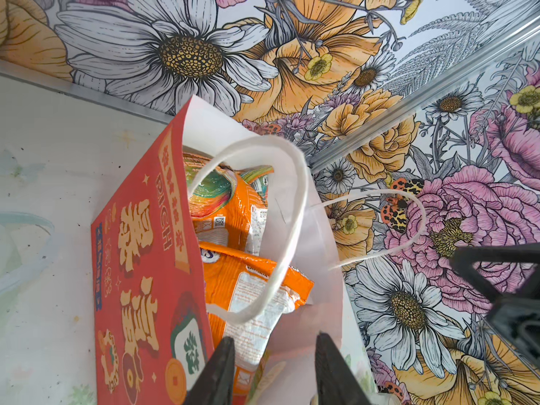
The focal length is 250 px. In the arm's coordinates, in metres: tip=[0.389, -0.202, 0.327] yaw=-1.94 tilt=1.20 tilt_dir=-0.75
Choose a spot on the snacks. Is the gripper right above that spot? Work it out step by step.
Snacks: pixel (238, 234)
Where the gripper would land: (82, 374)
Offset right in the image ≈ 0.054 m
Offset up in the image ≈ 0.110 m
Image right, in the arm's axes = (cos(yaw), sin(yaw)) = (cos(-1.94), sin(-1.94)) = (-0.361, -0.933)
Image up, in the arm's axes = (-sin(yaw), cos(yaw)) = (0.933, -0.361)
Move = offset right * image right + offset up * image up = 0.054 * (-0.361, -0.933) + 0.110 * (0.933, -0.361) = (0.083, -0.090) m
Goal = tip + move = (0.389, -0.202) + (0.083, -0.090) = (0.472, -0.292) m
Distance to move = sqrt(0.083^2 + (-0.090)^2) = 0.122 m
Lined up (within 0.02 m)? 0.122 >= 0.02, so no
